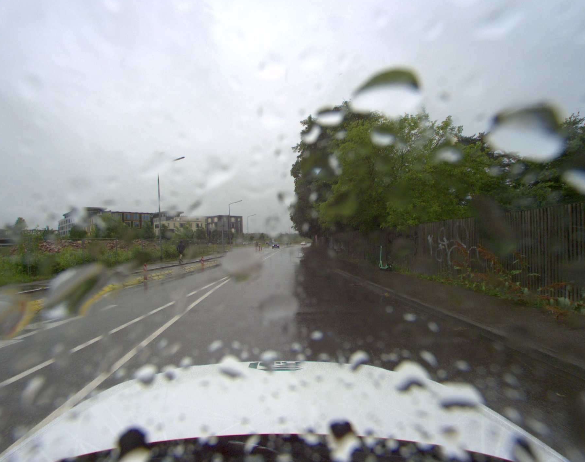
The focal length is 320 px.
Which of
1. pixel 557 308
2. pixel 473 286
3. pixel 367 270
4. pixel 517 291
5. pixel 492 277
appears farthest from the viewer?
pixel 367 270

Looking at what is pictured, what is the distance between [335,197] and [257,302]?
1135 cm

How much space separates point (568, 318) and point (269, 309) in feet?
17.1

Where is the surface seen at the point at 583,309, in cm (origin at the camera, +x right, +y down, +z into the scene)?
(522, 141, 610)

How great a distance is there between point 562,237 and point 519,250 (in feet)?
3.65

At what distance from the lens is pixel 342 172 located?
16.3 m

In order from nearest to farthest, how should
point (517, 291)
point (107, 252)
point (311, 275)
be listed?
1. point (517, 291)
2. point (107, 252)
3. point (311, 275)

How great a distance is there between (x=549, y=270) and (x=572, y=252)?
629 mm

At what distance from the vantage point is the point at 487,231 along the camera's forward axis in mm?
9063

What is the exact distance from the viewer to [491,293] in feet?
26.6

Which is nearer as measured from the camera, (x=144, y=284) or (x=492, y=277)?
(x=492, y=277)

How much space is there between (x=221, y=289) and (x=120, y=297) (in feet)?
18.8

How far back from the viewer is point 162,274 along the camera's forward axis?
16285mm

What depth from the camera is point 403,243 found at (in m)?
14.7

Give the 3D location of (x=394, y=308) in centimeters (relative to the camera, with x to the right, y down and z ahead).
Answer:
(228, 174, 736)

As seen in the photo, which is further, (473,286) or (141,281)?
(141,281)

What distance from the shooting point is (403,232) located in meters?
14.7

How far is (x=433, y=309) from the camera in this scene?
22.9ft

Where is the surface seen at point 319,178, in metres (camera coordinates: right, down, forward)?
(1.82, -3.68, 23.04)

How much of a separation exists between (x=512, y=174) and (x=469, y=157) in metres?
47.5

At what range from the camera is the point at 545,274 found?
726 centimetres

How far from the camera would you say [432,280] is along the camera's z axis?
11.0 metres

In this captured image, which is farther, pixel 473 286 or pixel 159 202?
pixel 159 202
